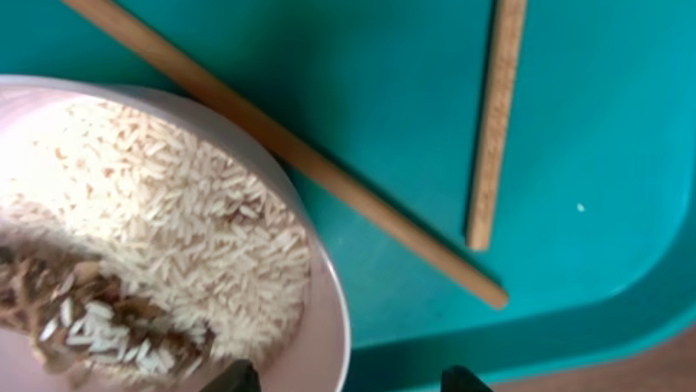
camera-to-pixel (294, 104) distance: 131 mm.
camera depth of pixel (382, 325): 165 mm.
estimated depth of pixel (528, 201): 146 mm.
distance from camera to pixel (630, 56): 129 mm.
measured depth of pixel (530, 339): 162 mm.
